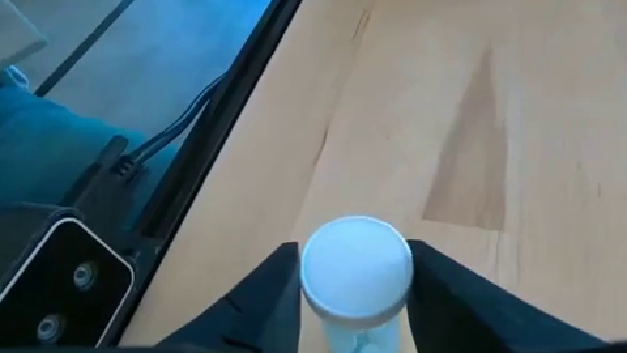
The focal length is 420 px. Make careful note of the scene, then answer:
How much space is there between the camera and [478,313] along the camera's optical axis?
2.61 inches

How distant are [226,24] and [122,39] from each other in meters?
0.429

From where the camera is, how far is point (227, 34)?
5.228 feet

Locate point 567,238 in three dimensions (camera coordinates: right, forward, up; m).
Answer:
(0.094, 0.154, -0.023)

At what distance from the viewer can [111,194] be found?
6.82 inches

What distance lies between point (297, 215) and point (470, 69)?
12.2 centimetres

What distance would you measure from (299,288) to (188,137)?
15.1cm

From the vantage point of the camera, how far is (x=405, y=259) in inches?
3.68

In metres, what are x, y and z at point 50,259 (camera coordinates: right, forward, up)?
(-0.083, 0.132, -0.026)

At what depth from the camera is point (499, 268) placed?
0.496ft

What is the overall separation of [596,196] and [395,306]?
0.400 ft

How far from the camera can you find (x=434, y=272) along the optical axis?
0.083 m

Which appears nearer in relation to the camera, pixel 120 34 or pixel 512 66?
pixel 512 66

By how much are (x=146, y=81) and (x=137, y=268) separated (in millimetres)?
1451

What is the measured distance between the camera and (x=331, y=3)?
0.283 m

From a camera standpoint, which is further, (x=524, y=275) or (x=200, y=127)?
(x=200, y=127)

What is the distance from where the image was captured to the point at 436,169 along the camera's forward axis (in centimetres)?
18.3

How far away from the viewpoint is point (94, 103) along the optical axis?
4.734 feet

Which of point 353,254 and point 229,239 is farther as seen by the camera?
point 229,239

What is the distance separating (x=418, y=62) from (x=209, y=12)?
65.93 inches

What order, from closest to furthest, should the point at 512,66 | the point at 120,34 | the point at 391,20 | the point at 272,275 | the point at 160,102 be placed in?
the point at 272,275 → the point at 512,66 → the point at 391,20 → the point at 160,102 → the point at 120,34

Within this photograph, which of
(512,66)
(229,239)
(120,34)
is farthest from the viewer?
(120,34)

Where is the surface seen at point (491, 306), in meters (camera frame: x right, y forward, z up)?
(0.030, 0.069, -0.022)
